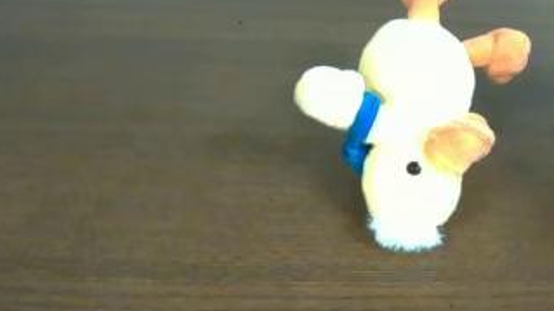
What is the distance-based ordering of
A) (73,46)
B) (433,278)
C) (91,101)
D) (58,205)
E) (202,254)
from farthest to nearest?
(73,46)
(91,101)
(58,205)
(202,254)
(433,278)

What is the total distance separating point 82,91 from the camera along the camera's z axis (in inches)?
15.80

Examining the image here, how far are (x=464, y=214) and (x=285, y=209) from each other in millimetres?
94

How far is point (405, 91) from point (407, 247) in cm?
7.6

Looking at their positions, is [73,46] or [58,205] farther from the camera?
[73,46]

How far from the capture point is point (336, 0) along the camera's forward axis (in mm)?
509

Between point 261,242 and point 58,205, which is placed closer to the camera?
point 261,242

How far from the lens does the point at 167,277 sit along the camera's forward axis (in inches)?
10.43

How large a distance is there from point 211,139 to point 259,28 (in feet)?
0.498

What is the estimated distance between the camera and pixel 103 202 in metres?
0.309

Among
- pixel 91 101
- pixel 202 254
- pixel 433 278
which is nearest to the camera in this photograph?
pixel 433 278

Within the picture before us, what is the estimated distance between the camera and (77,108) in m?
0.383

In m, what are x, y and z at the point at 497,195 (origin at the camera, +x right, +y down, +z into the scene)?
(0.121, 0.022, 0.299)

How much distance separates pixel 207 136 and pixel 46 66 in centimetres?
15.4

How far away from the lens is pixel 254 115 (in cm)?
37.0

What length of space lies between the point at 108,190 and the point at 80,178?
0.069 ft

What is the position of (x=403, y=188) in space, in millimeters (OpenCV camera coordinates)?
(58, 15, 256)

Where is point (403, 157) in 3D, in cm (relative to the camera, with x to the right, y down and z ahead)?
(5.9, 0.1, 25.7)

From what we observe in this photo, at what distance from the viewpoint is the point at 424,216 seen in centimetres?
25.8

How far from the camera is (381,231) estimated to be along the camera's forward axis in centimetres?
26.7

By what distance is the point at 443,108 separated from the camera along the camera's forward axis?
276 mm

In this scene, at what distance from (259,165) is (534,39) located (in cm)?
26.1

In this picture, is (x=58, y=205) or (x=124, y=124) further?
(x=124, y=124)
